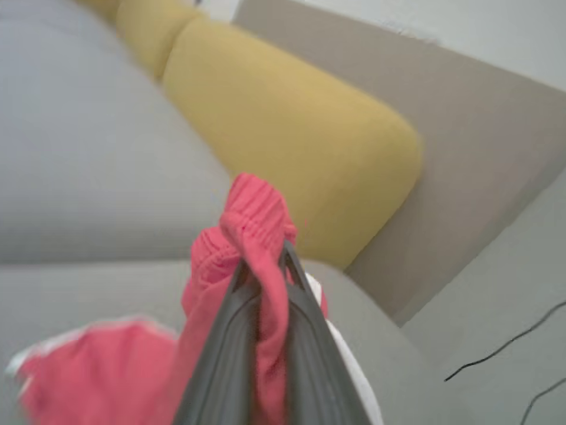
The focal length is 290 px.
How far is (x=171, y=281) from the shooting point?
366 mm

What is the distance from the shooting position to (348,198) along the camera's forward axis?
2.232ft

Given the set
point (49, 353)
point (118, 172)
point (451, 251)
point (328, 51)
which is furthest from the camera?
point (328, 51)

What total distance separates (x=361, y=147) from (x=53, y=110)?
654mm

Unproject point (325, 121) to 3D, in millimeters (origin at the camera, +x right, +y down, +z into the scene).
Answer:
(92, -195, 637)

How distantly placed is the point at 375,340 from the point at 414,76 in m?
0.698

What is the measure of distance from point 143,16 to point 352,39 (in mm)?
1011

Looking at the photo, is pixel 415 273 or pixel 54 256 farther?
pixel 415 273

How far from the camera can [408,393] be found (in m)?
0.431

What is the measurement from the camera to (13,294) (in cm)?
24.9

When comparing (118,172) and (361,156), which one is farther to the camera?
(361,156)

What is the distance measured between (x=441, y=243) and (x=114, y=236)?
2.402 ft

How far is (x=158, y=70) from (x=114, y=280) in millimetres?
1119

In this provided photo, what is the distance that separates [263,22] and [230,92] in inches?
24.29

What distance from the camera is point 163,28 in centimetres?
119.0

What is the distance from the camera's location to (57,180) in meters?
0.424

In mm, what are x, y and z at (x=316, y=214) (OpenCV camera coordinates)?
(74, 5, 656)

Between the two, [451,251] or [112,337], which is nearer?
[112,337]

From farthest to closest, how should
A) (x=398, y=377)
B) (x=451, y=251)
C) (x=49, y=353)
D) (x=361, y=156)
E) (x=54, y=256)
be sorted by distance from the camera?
(x=451, y=251), (x=361, y=156), (x=398, y=377), (x=54, y=256), (x=49, y=353)

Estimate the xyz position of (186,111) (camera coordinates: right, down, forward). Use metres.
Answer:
(-0.324, -0.338, 0.964)

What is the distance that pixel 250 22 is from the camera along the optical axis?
1286 millimetres

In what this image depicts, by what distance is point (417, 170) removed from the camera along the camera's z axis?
2.520 feet

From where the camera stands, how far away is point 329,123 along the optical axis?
24.91 inches
